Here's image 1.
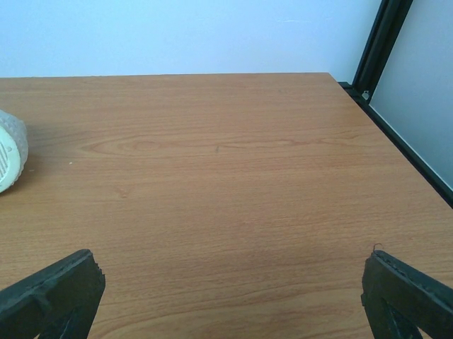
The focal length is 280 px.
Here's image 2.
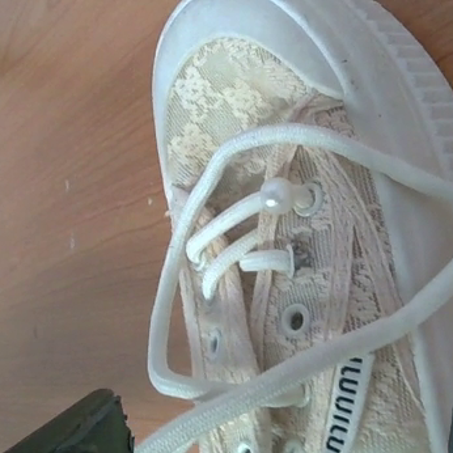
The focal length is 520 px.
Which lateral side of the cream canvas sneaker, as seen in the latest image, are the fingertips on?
left
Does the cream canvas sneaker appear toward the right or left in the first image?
left
